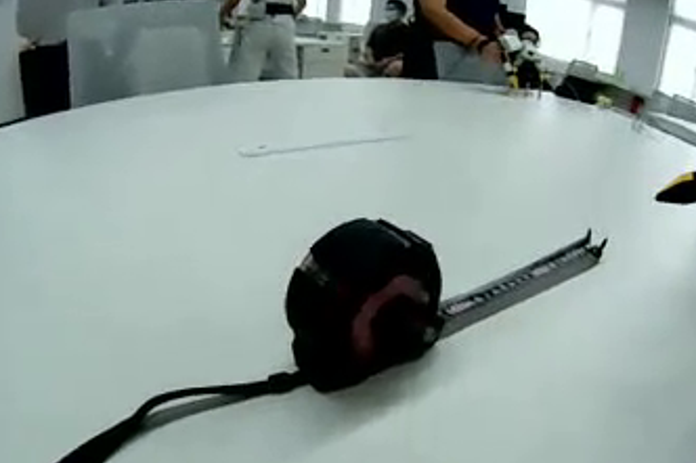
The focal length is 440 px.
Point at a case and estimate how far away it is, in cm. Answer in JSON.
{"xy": [361, 300], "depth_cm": 20.7}
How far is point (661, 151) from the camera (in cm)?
108.5
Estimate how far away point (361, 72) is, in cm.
313.8
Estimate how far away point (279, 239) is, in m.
0.378
